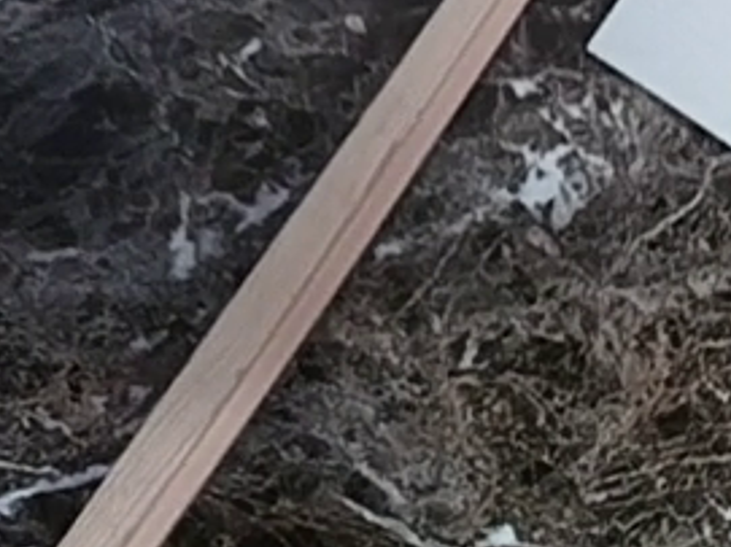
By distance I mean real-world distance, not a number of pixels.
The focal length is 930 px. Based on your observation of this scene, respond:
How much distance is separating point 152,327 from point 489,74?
137 millimetres

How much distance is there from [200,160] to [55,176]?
0.048 m

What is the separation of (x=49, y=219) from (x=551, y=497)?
17.6 cm

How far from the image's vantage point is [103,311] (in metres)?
0.274

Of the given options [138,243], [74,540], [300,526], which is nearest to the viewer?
[74,540]

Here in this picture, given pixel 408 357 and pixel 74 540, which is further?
pixel 408 357

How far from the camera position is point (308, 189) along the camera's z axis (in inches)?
11.35

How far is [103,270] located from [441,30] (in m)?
0.128

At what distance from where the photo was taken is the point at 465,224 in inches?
11.31

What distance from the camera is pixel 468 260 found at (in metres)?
0.284

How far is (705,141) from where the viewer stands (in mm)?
299

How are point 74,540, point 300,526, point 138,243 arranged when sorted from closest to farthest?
point 74,540 < point 300,526 < point 138,243

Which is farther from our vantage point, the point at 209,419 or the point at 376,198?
the point at 376,198

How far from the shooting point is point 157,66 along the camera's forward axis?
29.9 cm

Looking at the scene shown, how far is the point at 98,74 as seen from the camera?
11.69 inches

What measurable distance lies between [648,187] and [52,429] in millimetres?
202

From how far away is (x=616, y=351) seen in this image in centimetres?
27.8

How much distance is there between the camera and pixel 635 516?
0.264m

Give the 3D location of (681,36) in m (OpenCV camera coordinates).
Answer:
(0.112, -0.081, 0.306)

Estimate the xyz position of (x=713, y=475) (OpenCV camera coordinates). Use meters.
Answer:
(0.106, 0.064, 0.267)

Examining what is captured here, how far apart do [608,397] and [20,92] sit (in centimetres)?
21.5

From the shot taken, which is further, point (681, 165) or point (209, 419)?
point (681, 165)

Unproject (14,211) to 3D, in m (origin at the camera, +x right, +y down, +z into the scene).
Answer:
(-0.112, -0.018, 0.282)
